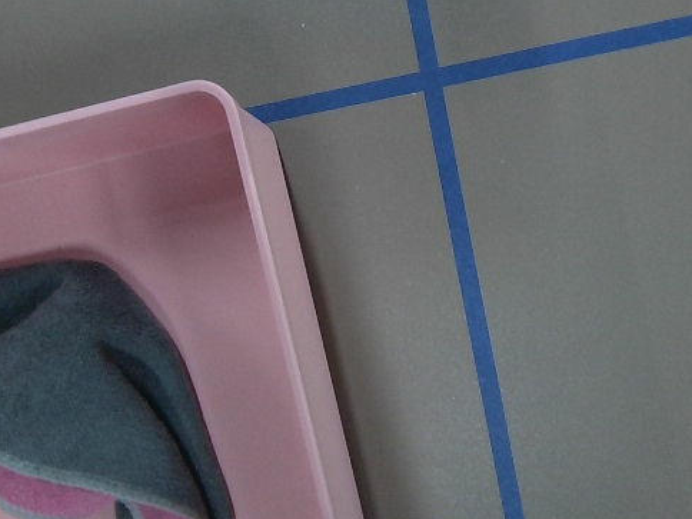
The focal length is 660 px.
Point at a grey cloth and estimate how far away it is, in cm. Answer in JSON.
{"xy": [69, 391], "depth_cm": 31.3}
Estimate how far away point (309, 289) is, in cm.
35.3
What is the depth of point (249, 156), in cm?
25.4
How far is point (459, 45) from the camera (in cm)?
34.5
